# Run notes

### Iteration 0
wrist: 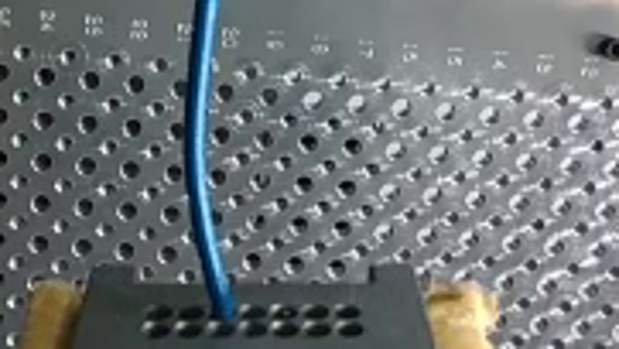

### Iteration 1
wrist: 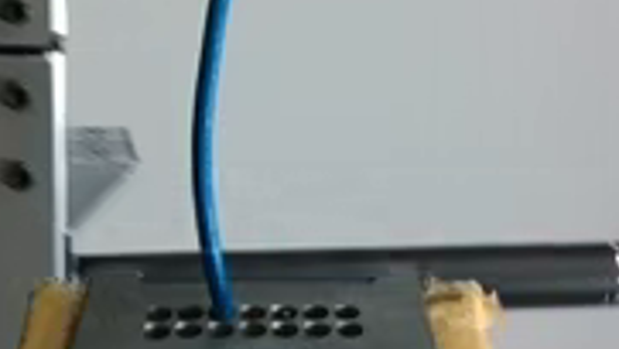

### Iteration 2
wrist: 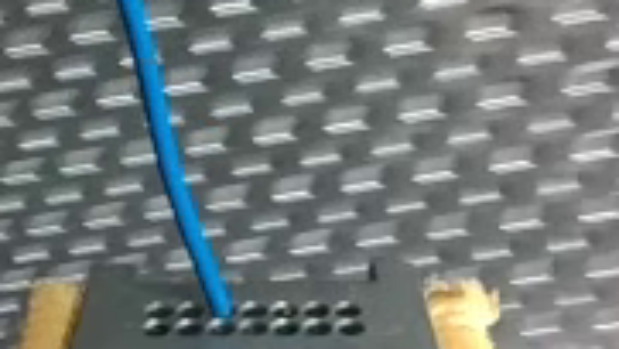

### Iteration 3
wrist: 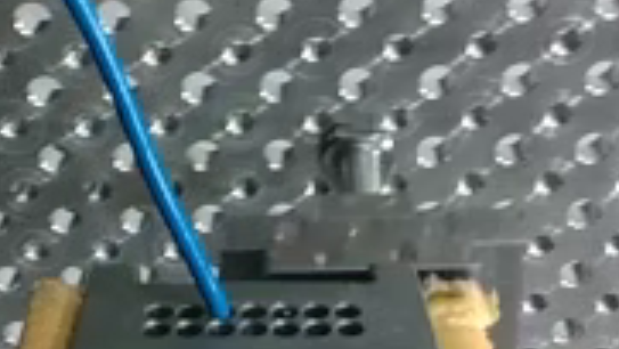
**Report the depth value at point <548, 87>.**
0.260 m

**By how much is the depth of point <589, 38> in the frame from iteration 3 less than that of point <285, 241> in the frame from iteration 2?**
0.050 m

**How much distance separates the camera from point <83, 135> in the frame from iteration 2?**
0.291 m

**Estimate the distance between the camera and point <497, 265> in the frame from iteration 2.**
0.297 m

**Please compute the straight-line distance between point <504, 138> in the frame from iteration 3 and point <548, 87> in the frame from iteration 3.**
0.017 m

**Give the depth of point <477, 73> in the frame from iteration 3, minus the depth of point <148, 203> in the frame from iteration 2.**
-0.044 m

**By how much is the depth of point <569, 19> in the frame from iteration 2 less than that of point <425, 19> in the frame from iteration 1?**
0.185 m

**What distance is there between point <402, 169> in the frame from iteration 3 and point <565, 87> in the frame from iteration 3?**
0.046 m

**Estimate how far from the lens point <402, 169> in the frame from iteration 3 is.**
0.273 m

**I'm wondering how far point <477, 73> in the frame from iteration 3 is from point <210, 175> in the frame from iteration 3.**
0.074 m

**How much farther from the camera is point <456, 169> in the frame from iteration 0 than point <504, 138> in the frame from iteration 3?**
0.208 m

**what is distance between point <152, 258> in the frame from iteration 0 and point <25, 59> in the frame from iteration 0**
0.109 m

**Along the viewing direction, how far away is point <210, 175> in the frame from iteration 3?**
0.274 m

